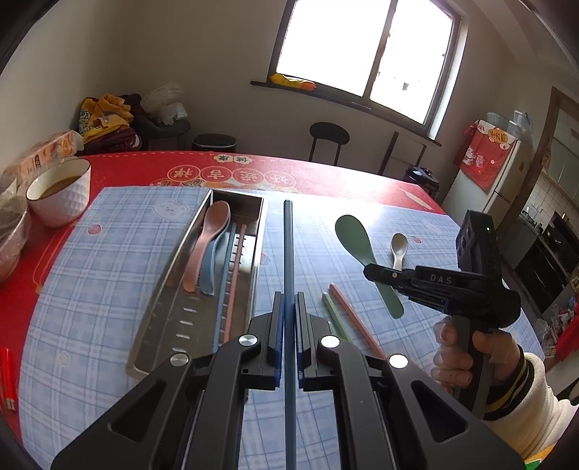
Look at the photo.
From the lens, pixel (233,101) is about 102.4 cm away.
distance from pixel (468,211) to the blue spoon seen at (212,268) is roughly 29.2 cm
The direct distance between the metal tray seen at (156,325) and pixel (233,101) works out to 121.2 cm.
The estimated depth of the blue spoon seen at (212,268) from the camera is 24.0 cm.
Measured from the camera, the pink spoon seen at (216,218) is 30.4 cm away.
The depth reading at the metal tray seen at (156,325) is 16.7 cm.
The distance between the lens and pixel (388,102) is 131.0 cm.
